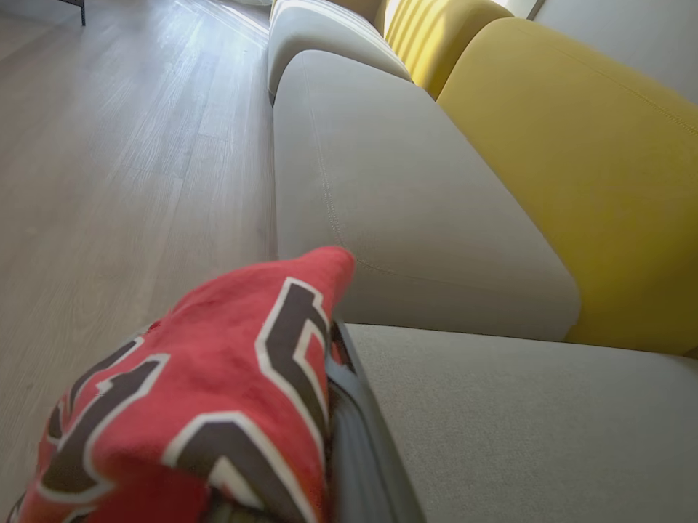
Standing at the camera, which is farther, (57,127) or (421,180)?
(57,127)

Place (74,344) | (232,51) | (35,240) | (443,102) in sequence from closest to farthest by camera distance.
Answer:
(74,344) < (35,240) < (443,102) < (232,51)

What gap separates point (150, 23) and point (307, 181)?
2032mm

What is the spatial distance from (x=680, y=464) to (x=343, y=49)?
60.01 inches

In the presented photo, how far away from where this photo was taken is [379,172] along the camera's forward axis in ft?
2.453

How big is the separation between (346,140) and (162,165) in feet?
2.128

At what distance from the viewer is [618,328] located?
72.0 cm

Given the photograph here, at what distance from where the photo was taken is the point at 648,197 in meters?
0.710

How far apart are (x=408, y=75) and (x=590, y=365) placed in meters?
1.398

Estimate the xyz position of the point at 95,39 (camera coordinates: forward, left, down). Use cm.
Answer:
(156.4, 120.0, -106.0)

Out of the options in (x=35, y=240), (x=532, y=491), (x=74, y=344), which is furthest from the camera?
(x=35, y=240)

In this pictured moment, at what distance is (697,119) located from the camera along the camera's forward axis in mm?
706

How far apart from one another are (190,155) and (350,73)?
600 mm

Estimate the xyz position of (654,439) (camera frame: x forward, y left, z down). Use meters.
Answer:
(0.495, -0.393, 0.229)

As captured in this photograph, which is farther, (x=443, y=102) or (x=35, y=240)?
(x=443, y=102)

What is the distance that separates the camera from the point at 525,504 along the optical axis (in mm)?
350

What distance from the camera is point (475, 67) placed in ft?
4.220

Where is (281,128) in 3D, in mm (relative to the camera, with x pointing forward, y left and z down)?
(1116, 214, -419)

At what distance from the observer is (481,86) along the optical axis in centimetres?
122.8

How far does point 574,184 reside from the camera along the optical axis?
849 mm

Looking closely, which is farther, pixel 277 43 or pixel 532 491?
pixel 277 43

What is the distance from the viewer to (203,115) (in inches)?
55.55

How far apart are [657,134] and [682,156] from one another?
0.236ft
